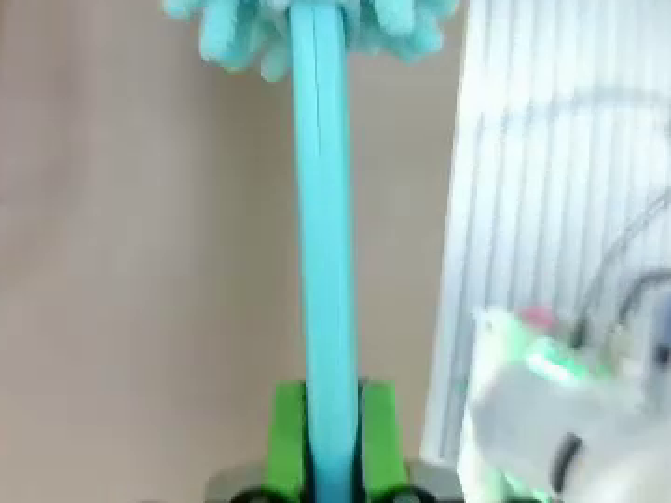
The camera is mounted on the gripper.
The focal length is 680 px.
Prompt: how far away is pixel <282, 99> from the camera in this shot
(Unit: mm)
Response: 547

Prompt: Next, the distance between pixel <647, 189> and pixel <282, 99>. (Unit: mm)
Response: 487

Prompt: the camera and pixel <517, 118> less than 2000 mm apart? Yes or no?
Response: Yes

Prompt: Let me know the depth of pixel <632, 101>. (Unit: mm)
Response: 763

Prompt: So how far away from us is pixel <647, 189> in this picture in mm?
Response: 772

